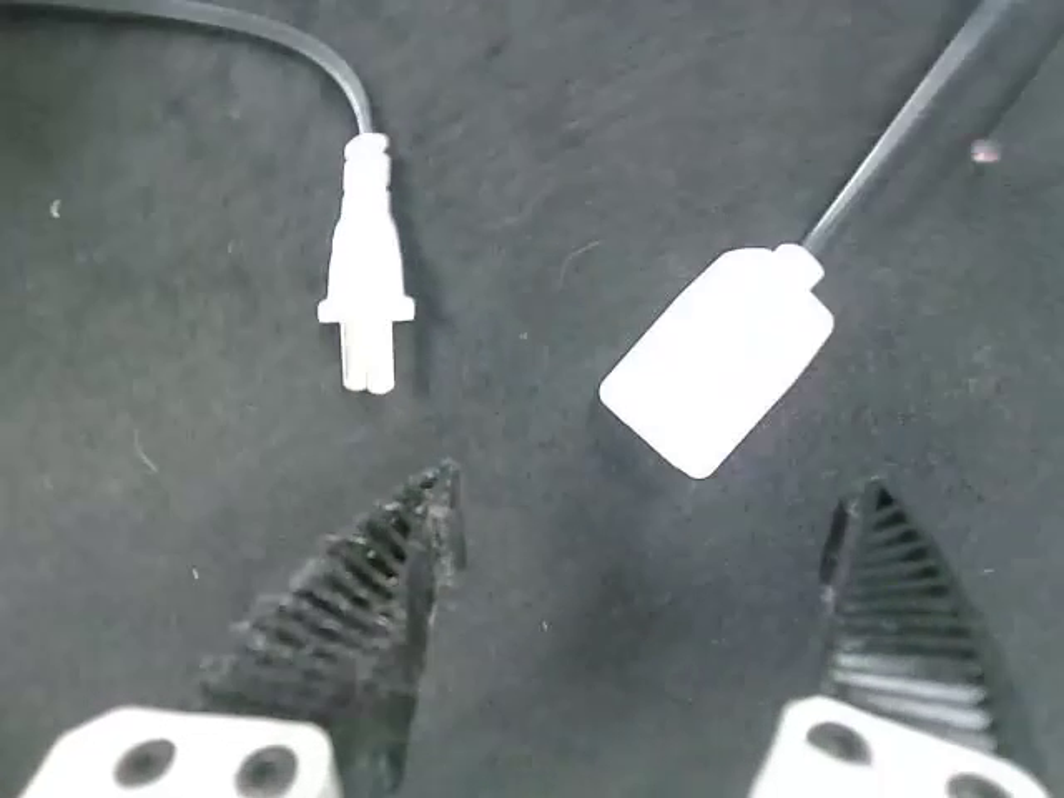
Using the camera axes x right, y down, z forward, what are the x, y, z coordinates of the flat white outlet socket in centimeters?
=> (4.6, -0.7, 17.5)
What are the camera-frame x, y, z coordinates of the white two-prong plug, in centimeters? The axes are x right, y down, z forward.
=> (-3.5, -2.4, 17.0)
